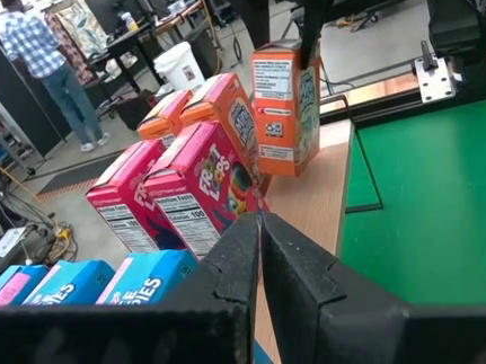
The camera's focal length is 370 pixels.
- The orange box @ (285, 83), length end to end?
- approximately 125 millimeters
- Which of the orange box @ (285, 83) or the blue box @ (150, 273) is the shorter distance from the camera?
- the blue box
